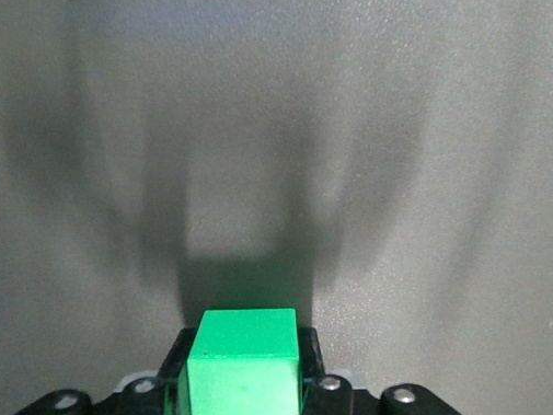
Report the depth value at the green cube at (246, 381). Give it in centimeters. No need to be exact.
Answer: It's about 13 cm away.
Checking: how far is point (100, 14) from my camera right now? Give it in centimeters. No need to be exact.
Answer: That's 13 cm.
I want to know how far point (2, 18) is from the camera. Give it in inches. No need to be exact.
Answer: 5 in or so.
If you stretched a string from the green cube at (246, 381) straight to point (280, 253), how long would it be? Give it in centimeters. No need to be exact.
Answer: About 5 cm.
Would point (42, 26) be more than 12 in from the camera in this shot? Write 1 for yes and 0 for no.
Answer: 0
